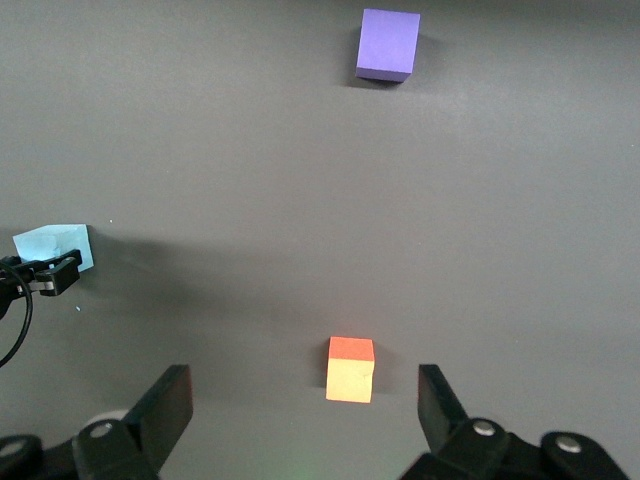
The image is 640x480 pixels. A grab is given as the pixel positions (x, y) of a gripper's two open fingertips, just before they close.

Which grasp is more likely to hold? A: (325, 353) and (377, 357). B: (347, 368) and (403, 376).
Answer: A

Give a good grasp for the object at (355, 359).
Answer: [[321, 365], [378, 370]]

